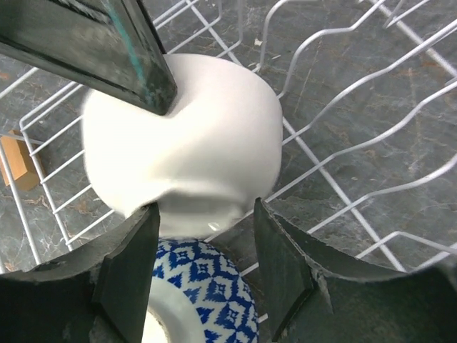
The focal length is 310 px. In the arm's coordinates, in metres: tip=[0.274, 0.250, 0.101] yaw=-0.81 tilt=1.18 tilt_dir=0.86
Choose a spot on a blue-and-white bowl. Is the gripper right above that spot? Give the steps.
Blue-and-white bowl: pixel (201, 305)
Going straight down, the gripper lands at: (205, 207)
Offset right in the image ≈ -0.010 m
Offset up in the image ≈ -0.048 m
Image right, in the arm's axes = (cos(yaw), sin(yaw)) = (cos(-0.81), sin(-0.81)) = (0.689, -0.724)
Image up, in the arm's axes = (-sin(yaw), cos(yaw)) = (0.724, 0.689)
Move = offset right × image right + offset up × image up = -0.010 × (0.689, -0.724) + (-0.048) × (0.724, 0.689) = (-0.042, -0.026) m
Target = tip + move = (0.274, 0.250) + (-0.042, -0.026) = (0.232, 0.224) m
Distance to move = √((-0.042)² + (-0.026)²) = 0.049 m
Lined up (within 0.02 m)? 0.049 ≥ 0.02, so no
